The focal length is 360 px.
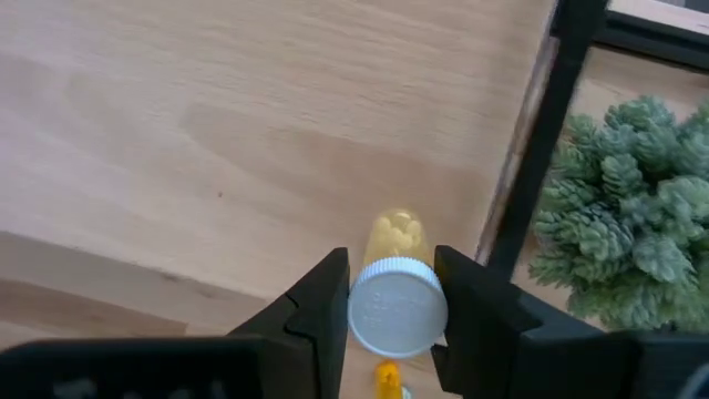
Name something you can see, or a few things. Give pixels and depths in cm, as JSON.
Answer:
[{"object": "yellow bottle", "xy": [396, 290], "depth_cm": 8.8}]

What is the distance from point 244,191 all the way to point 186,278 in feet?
0.16

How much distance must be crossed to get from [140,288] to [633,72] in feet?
1.49

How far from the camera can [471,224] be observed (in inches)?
6.24

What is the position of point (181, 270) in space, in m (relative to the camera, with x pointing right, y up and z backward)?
(-0.083, -0.033, -0.164)

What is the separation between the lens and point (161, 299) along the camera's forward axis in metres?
0.32

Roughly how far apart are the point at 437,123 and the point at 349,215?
55 mm

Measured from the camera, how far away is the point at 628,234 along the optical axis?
18.2cm

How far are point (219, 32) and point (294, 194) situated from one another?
7.4 centimetres

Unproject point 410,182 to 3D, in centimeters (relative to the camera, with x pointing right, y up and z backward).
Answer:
(2.1, 0.7, -15.6)

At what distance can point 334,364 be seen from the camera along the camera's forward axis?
77 mm

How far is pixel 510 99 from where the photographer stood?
0.15m

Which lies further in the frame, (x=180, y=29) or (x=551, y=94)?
(x=180, y=29)

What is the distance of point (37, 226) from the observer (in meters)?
0.16

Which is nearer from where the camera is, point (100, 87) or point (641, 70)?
point (100, 87)

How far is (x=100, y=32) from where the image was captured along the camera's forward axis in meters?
0.15

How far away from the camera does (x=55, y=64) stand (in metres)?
0.15
